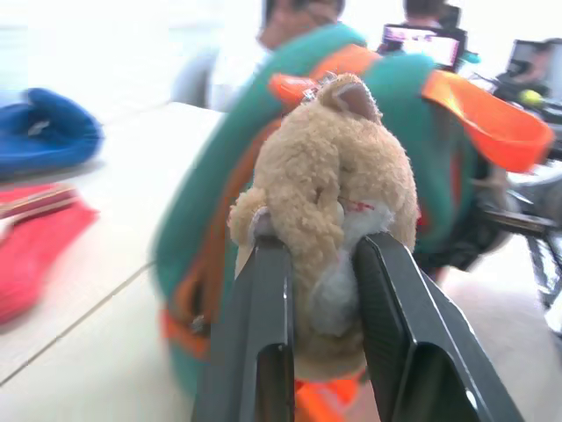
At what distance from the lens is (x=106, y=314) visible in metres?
0.323

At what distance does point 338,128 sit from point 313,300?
0.140ft

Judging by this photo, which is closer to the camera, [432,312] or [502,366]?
[432,312]

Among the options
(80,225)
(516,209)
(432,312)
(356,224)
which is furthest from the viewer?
(80,225)

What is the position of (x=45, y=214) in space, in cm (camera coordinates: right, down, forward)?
(-28.4, 0.2, 41.2)

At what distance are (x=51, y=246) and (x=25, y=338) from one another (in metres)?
0.107

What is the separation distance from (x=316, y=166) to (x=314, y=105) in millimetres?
21

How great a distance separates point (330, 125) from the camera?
3.45 inches

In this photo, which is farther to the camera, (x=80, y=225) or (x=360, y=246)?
(x=80, y=225)

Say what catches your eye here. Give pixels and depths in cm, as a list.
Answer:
- plush toy (329,192): 8.5 cm

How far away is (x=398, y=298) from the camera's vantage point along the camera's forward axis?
6.4 centimetres

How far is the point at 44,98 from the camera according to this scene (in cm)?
56.7

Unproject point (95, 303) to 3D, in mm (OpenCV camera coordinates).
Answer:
(-181, 89, 334)

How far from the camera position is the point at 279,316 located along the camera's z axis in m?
0.061

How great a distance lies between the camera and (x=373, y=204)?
0.281ft

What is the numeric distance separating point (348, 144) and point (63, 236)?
40.3 centimetres

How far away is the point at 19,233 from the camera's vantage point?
0.375 metres

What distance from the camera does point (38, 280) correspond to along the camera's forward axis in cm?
32.6
